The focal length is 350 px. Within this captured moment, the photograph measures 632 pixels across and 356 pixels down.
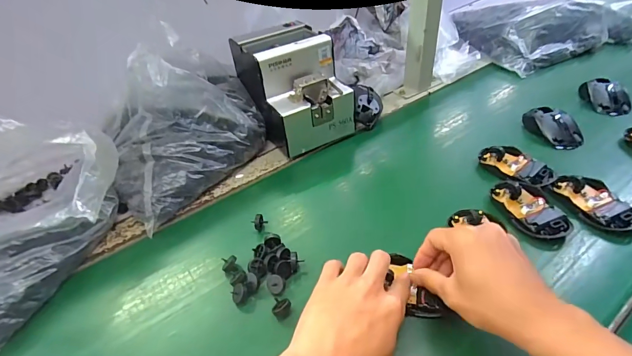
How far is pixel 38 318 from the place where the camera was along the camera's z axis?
0.377 meters

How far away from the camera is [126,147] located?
1.596 feet

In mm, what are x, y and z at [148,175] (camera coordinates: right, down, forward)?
(-222, -3, 466)

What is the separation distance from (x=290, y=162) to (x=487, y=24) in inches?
23.63

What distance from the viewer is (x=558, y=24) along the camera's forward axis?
2.425ft

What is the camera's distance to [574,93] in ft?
2.089

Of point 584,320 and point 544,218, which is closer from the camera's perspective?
point 584,320

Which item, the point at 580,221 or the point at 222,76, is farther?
the point at 222,76

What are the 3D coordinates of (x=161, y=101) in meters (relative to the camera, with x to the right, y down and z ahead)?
(-0.203, -0.100, 0.462)

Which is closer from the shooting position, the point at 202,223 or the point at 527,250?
the point at 527,250

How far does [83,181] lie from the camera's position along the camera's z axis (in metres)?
0.398

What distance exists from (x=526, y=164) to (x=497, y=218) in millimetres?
110

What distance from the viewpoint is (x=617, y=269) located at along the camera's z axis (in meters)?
0.366

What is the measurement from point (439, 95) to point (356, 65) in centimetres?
17.2

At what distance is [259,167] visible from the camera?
1.778ft

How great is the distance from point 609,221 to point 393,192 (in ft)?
0.927

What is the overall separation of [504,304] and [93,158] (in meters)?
0.441

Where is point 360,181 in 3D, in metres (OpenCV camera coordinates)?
(0.074, 0.006, 0.585)

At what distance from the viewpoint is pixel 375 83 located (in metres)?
0.668

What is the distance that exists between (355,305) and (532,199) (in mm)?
294

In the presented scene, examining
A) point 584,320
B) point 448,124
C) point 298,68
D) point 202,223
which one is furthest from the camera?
point 448,124

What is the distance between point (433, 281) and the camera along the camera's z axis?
0.318 meters

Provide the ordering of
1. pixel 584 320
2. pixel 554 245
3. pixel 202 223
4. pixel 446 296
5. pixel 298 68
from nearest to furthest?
pixel 584 320, pixel 446 296, pixel 554 245, pixel 202 223, pixel 298 68
